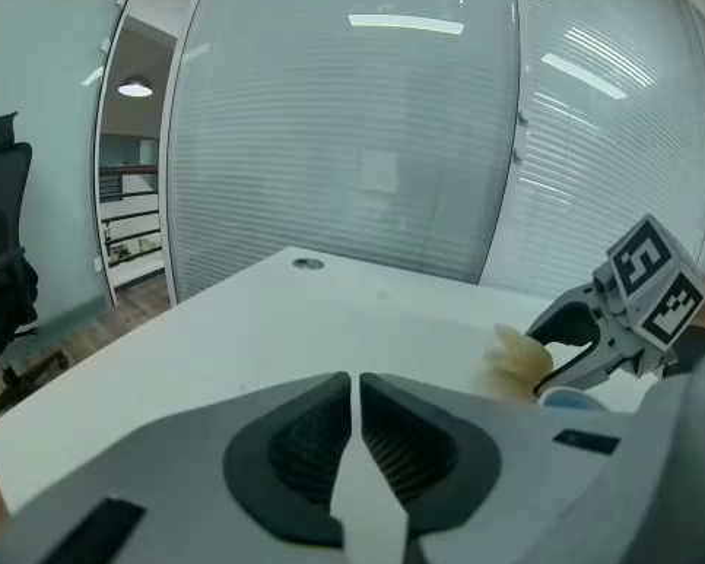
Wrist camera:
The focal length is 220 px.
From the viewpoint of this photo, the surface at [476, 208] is 18.2 in away.
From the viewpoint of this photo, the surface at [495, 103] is 14.0 in away.
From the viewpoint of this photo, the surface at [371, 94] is 16.0 in away.
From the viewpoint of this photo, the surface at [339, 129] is 17.9 in away.
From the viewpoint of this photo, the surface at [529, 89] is 12.3 in away.
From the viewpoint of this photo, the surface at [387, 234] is 21.0 in away.
